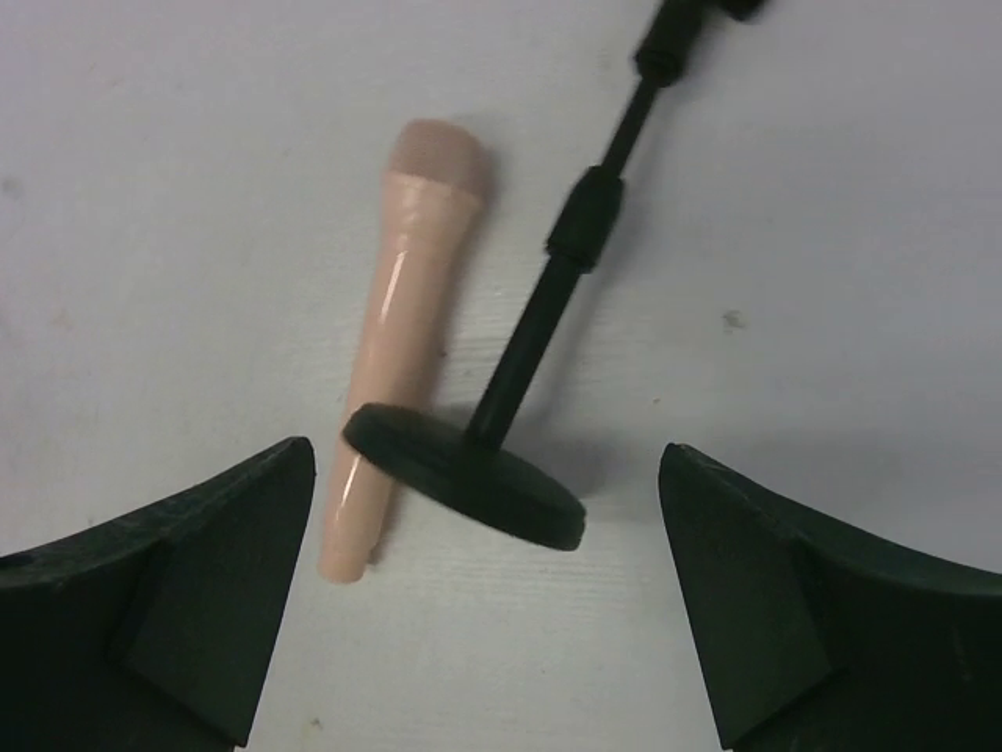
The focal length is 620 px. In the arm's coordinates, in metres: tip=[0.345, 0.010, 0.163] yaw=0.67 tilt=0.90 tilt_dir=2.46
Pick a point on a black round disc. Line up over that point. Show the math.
Black round disc: pixel (492, 486)
Going straight down, the gripper lands at: (573, 413)
Gap right in the image ≈ -0.015 m
Gap up in the image ≈ -0.020 m
Image right, in the arm's axes = (cos(yaw), sin(yaw)) = (cos(0.67), sin(0.67)) = (0.784, 0.621)
Image up, in the arm's axes = (-sin(yaw), cos(yaw)) = (-0.621, 0.784)
Move = gap right × image right + gap up × image up = -0.015 × (0.784, 0.621) + (-0.020) × (-0.621, 0.784) = (0.001, -0.025) m
Goal = tip + move = (0.345, 0.010) + (0.001, -0.025) = (0.346, -0.015) m
Distance to move = √(0.001² + (-0.025)²) = 0.025 m
Lined up to begin with (within 0.02 m)? 0.025 ≥ 0.02, so no
